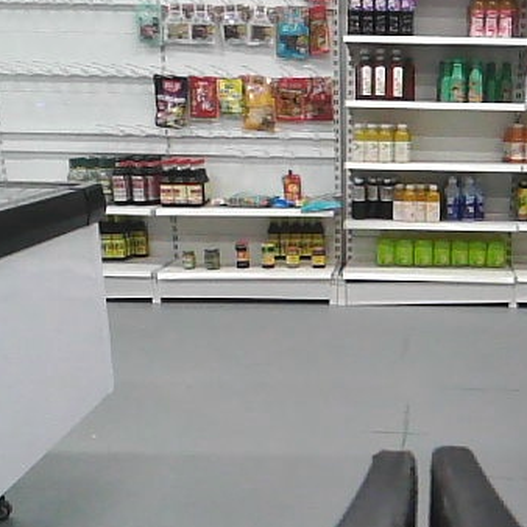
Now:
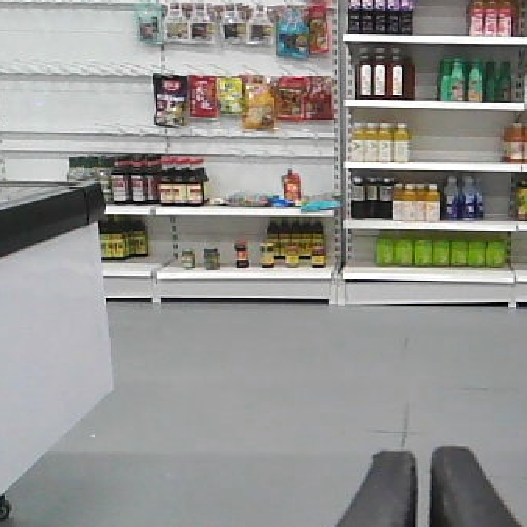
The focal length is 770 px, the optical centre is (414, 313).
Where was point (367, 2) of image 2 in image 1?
[367, 3]
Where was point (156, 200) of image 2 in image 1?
[157, 200]
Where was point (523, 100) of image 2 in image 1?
[523, 101]
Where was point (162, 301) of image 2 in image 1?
[163, 302]
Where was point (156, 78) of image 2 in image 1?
[157, 79]
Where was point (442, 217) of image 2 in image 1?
[442, 217]
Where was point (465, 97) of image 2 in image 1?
[465, 98]
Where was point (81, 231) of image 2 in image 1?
[82, 232]
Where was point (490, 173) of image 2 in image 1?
[490, 174]
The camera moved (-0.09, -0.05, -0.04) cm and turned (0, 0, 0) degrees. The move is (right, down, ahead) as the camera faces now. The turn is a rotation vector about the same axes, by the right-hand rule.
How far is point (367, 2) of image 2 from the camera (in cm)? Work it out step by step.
In image 1: (367, 3)
Lens distortion: small
Without the rotation = (367, 3) rotated by (0, 0, 0) degrees = (367, 3)
Shift in y = 3 - 2 = 1 px, too small to triangulate
Estimated depth ~ 368.2 cm
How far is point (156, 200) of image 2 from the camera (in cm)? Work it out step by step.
In image 1: (157, 200)
Lens distortion: small
Without the rotation = (157, 200) rotated by (0, 0, 0) degrees = (157, 200)
Shift in x = 157 - 156 = 1 px, too small to triangulate
Estimated depth ~ 397.2 cm
